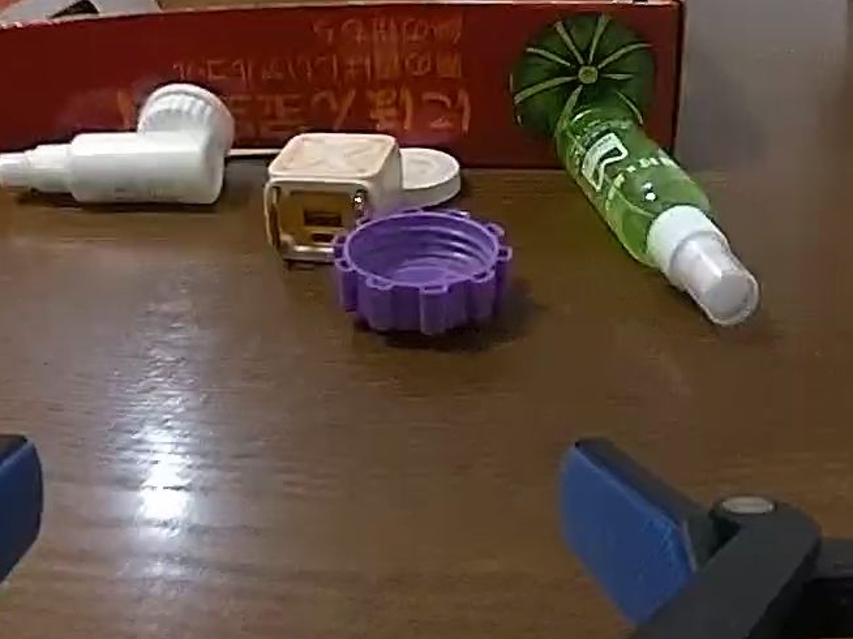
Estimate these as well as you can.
1. Given a maximum jaw aperture of 3.4 centimeters, is the purple cap @ x=420, y=271 too wide to be grasped between the jaws? True or false?
true
2. If the charger stays put, which way does the green bottle @ x=650, y=194 go to reach it, right or left?
left
3. Which direction, right or left, would a robot push the charger to get it to the white bottle @ x=120, y=166?
left
4. When the purple cap @ x=420, y=271 is moved to the green bottle @ x=650, y=194, does it go right or left in the photo?
right
